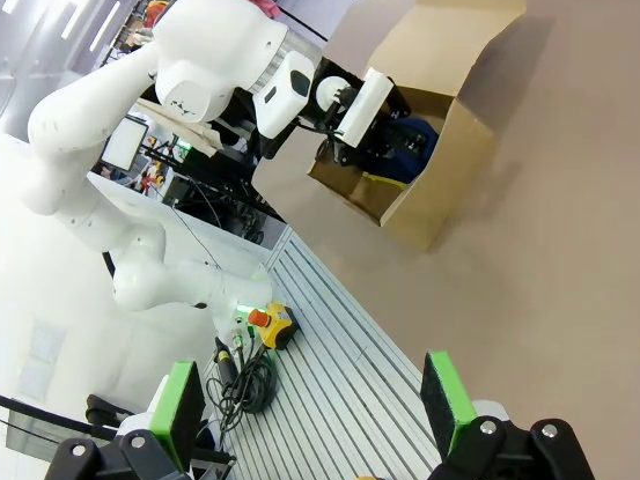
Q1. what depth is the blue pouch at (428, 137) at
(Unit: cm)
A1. 47

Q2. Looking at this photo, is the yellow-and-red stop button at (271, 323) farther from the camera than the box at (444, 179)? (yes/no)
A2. yes

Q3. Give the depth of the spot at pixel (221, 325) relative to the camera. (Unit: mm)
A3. 1027

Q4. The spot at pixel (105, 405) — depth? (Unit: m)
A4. 2.12

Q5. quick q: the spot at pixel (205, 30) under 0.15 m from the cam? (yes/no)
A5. no

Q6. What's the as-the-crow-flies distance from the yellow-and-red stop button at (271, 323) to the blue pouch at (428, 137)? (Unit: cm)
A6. 60

